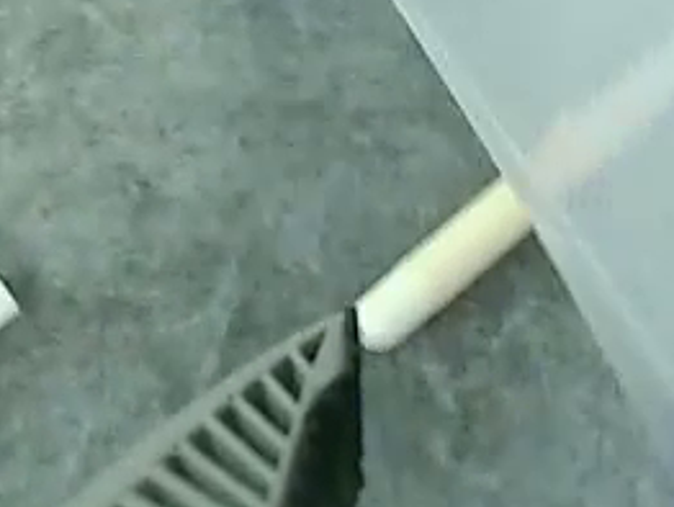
Input: Along the viewing direction, how far away is the spot at (340,209) in millimeters? A rough figure will do. Say it as you would aloud.
Output: Two hundred forty-nine millimetres
Input: Depth to the cream pencil at (448,271), please. (in millimeters) A rough figure will do. Say it as you would aloud.
Output: Two hundred forty millimetres
Input: What's the distance from my viewpoint to the spot at (333,70) in millimeters? A rough figure will do. Say it as you would aloud.
Output: Two hundred fifty-seven millimetres
Input: What's the depth of the spot at (32,202) in this frame in millimeters? A rough figure will do. Say it as you would aloud.
Output: Two hundred thirty-eight millimetres
Input: Could you estimate how far the spot at (16,173) is from the camera in millimeters? A rough figure will do. Say it as you would aloud.
Output: Two hundred thirty-nine millimetres
Input: Could you estimate how far the spot at (469,238) is from the camera in millimeters? A rough figure will do. Say it as you would aloud.
Output: Two hundred forty-two millimetres
